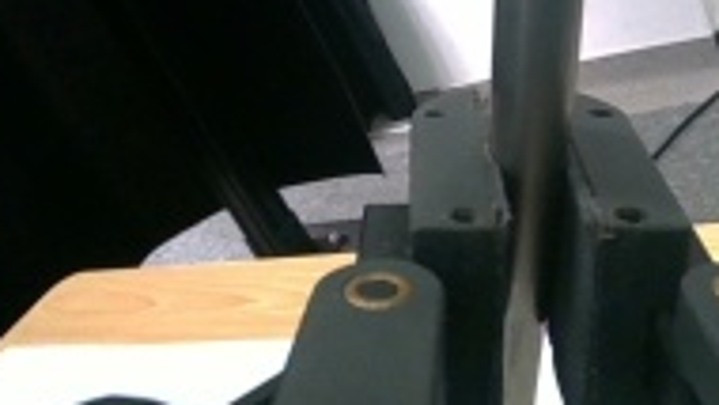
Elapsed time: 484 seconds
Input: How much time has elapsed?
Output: 484 seconds have elapsed.
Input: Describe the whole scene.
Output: Two dark gripper jaws close around a long, shiny grey object in front of a light wood tabletop with a white surface at its near edge. Black material fills the upper left, and a grey floor and a pale wall are visible behind. The image is somewhat blurry.
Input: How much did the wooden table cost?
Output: I can't tell the table's price from the photo.
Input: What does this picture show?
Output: A dark gripper is holding a long metallic object upright above a light wooden table.
Input: How far away does pixel (x=399, y=47) sit from the point where this was shot? Use metres. Format: JSON
Output: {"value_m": 2.033}
